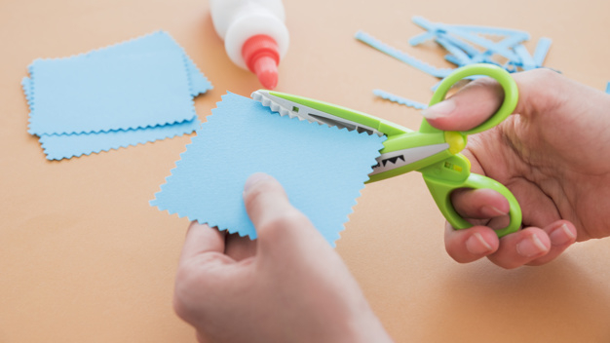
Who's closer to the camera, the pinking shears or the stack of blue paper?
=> the pinking shears
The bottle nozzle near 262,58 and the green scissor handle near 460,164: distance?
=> 0.169 m
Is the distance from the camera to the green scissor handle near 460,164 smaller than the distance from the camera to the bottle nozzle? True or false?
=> true
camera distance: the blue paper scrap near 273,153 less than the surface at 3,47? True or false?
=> true
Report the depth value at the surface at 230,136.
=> 0.434 m
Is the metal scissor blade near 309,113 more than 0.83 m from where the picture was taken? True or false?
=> false
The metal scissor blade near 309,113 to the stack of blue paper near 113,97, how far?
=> 0.166 m
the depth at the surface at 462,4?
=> 0.655 m
